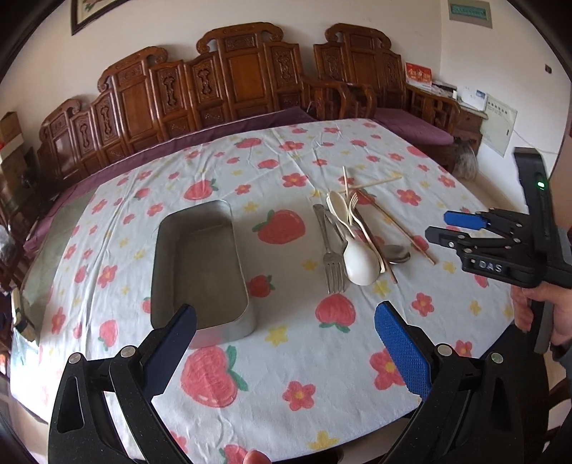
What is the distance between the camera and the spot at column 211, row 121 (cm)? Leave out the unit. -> 113.0
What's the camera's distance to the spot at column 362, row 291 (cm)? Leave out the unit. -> 27.4
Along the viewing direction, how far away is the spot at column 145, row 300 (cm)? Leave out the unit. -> 28.3
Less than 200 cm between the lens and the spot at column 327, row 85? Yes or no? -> yes
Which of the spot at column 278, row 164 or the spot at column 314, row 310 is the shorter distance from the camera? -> spot at column 314, row 310
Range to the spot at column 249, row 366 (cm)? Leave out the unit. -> 22.1
